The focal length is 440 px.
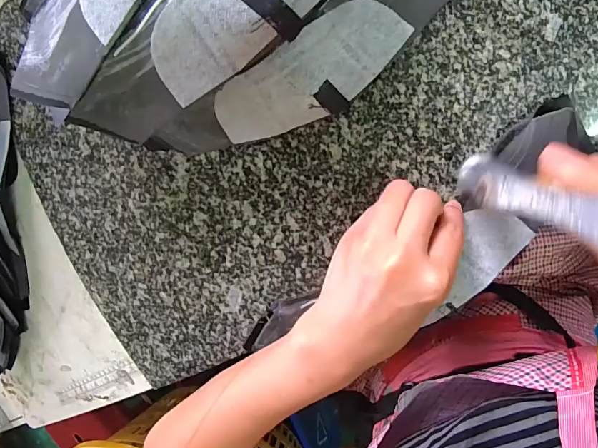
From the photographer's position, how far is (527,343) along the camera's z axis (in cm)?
40.2

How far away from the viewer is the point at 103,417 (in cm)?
95.3

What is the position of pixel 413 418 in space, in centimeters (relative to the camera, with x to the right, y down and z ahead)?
(9.4, 17.1, 34.5)

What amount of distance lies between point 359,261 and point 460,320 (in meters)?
0.238

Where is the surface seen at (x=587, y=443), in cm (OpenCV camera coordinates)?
(15.6, 13.1, 18.5)

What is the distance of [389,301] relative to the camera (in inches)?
9.48

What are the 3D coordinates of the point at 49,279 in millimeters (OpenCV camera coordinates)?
(-290, 72, 451)

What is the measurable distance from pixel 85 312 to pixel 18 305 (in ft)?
0.402

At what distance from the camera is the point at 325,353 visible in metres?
0.265

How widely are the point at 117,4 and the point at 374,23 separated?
163 millimetres

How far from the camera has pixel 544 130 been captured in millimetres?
264

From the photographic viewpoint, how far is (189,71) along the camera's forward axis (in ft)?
0.783

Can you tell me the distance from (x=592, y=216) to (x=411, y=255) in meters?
0.101

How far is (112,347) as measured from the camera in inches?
17.78

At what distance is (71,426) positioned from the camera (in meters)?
1.009

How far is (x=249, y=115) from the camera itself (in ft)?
0.938
